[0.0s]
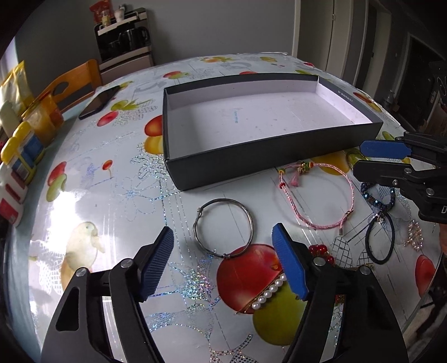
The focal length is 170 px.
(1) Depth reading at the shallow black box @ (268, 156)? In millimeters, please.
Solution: 150
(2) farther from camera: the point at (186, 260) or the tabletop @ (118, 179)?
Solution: tabletop @ (118, 179)
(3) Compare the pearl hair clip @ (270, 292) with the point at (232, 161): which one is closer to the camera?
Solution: pearl hair clip @ (270, 292)
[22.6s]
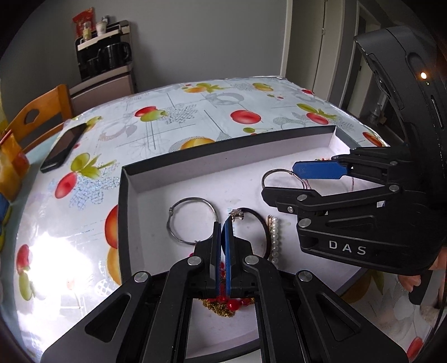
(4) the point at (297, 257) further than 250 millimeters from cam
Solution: No.
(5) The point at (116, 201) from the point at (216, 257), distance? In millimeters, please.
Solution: 149
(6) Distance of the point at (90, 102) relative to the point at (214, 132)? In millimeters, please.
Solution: 905
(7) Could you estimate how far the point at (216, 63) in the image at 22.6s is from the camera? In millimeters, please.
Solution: 1113
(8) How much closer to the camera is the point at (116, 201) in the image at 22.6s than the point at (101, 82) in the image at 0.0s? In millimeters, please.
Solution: 290
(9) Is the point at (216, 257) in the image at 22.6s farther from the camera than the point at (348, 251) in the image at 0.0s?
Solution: No.
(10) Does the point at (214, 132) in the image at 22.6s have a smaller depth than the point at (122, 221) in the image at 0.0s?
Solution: No.
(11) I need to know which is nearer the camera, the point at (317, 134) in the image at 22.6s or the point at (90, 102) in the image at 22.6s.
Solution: point at (317, 134) in the image at 22.6s
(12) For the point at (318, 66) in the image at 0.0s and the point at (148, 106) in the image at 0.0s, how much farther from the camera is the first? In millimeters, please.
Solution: 1370
